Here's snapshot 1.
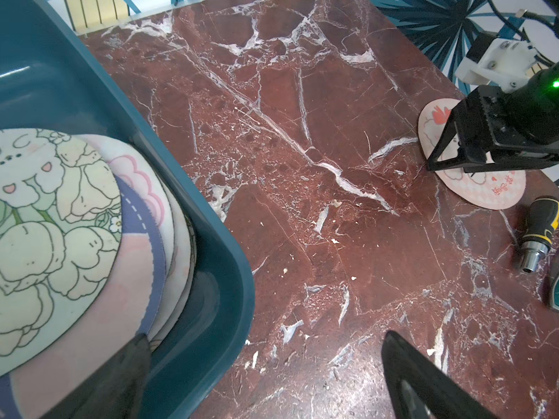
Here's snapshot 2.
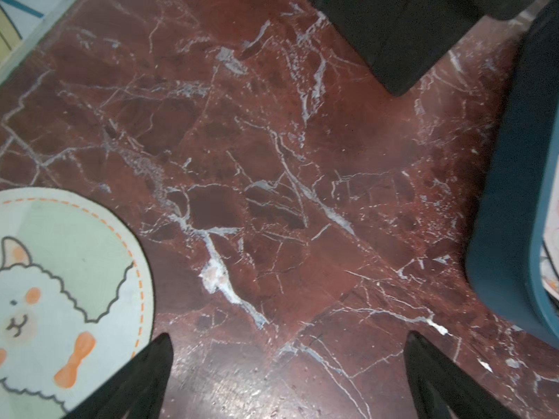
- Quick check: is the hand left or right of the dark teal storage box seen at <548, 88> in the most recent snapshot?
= left
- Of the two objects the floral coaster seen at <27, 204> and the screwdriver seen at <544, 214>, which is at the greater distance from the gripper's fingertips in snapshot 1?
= screwdriver
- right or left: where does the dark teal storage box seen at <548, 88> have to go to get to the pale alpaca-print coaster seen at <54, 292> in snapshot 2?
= left
